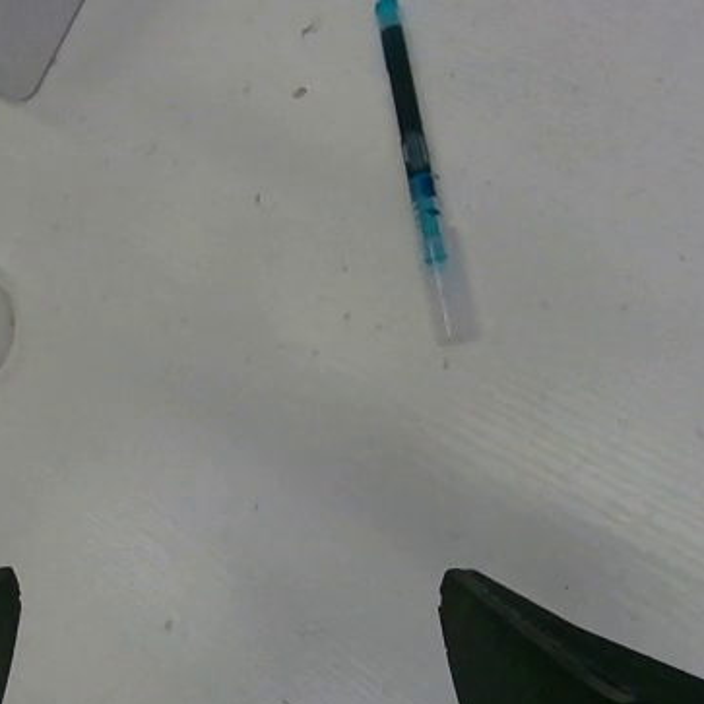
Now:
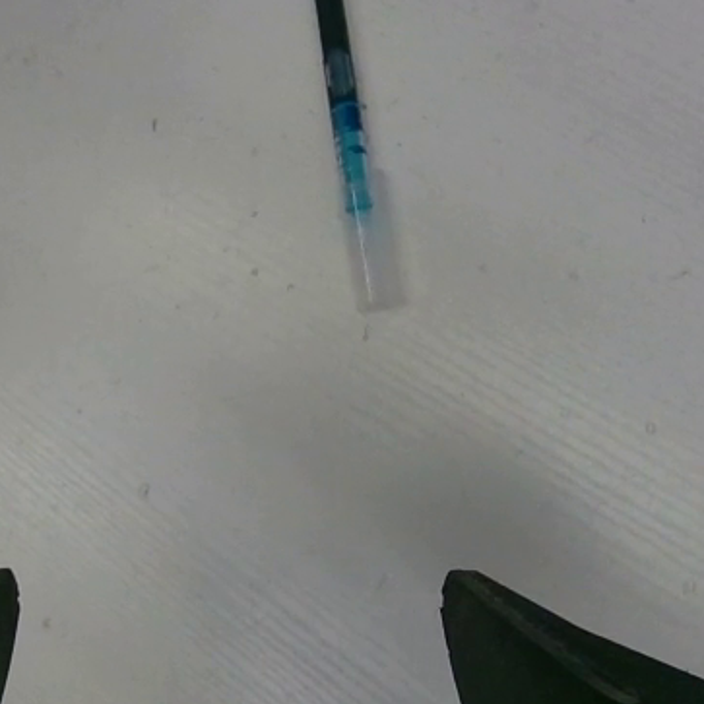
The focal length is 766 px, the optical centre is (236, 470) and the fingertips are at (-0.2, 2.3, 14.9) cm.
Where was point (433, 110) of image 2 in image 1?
[496, 177]
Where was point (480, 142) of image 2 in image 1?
[537, 201]
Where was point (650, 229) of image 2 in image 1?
[689, 266]
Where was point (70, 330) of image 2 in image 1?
[186, 372]
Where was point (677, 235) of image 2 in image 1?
out of view
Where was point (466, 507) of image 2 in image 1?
[538, 508]
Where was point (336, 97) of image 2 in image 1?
[413, 171]
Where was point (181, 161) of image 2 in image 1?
[281, 228]
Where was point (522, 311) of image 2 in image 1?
[581, 339]
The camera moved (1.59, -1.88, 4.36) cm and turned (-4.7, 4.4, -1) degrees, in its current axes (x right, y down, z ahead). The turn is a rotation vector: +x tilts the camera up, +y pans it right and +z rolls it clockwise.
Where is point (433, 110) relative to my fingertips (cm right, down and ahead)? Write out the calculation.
Same point in image 1: (496, 177)
Lens distortion: small, but the shift is too small to rely on once the turn is undone
Depth by eye ≈ 24.1 cm
Right of the camera ≈ 6.3 cm
Down from the camera ≈ -11.5 cm
From the fingertips = (right, down, depth) − fingertips = (6.3, -11.5, 24.1) − (-0.2, 2.3, 14.9) = (6.5, -13.8, 9.2) cm
Would closing now pinch that exact spot? no
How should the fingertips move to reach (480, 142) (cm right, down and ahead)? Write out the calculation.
Same point in image 1: (537, 201)
Lens distortion: small
With the camera's turn undone = (537, 201) rotated by (4.7, -4.4, 1) degrees = (485, 142)
Shift in x = 485 − 480 = 5 px, too small to triangulate
Depth by eye ≈ 23.7 cm
Right of the camera ≈ 7.6 cm
Down from the camera ≈ -10.3 cm
From the fingertips = (right, down, depth) − fingertips = (7.6, -10.3, 23.7) − (-0.2, 2.3, 14.9) = (7.8, -12.6, 8.8) cm
Would closing now pinch that exact spot? no
